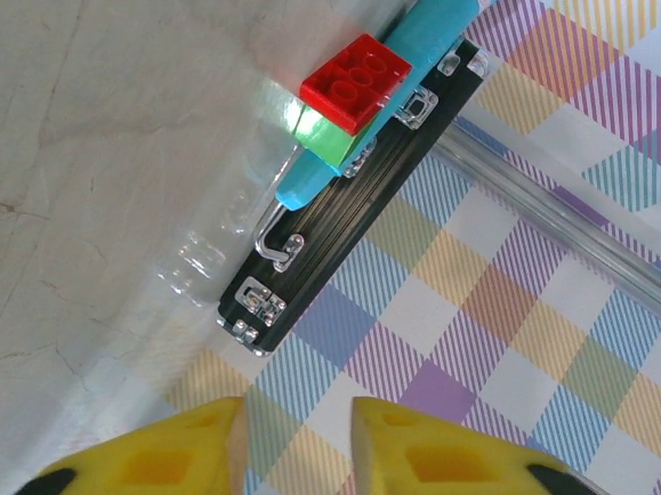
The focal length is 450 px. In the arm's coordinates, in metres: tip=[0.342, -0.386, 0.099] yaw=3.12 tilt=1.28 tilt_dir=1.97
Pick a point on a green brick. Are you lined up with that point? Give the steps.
Green brick: pixel (329, 141)
Going straight down, the gripper lands at: (14, 206)
Gap right in the image ≈ 0.093 m
Gap up in the image ≈ -0.142 m (measured parallel to the ground, though from here the point appears above the landing spot)
Image right, in the arm's axes = (cos(yaw), sin(yaw)) = (cos(3.12), sin(3.12)) = (-1.000, 0.022)
Image up, in the arm's axes = (-sin(yaw), cos(yaw)) = (-0.022, -1.000)
Move = gap right * image right + gap up * image up = 0.093 * (-1.000, 0.022) + (-0.142) * (-0.022, -1.000) = (-0.090, 0.144) m
Goal = tip + move = (0.342, -0.386) + (-0.090, 0.144) = (0.252, -0.242) m
Distance to move = sqrt((-0.090)^2 + 0.144^2) = 0.170 m
Lined up (within 0.02 m)? 0.170 >= 0.02, so no
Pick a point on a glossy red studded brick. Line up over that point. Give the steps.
Glossy red studded brick: pixel (355, 80)
Going straight down, the gripper lands at: (14, 206)
Gap right in the image ≈ 0.123 m
Gap up in the image ≈ -0.126 m (measured parallel to the ground, though from here the point appears above the landing spot)
Image right, in the arm's axes = (cos(yaw), sin(yaw)) = (cos(3.12), sin(3.12)) = (-1.000, 0.022)
Image up, in the arm's axes = (-sin(yaw), cos(yaw)) = (-0.022, -1.000)
Move = gap right * image right + gap up * image up = 0.123 * (-1.000, 0.022) + (-0.126) * (-0.022, -1.000) = (-0.120, 0.129) m
Goal = tip + move = (0.342, -0.386) + (-0.120, 0.129) = (0.222, -0.257) m
Distance to move = sqrt((-0.120)^2 + 0.129^2) = 0.176 m
Lined up to begin with (within 0.02 m)? 0.176 >= 0.02, so no
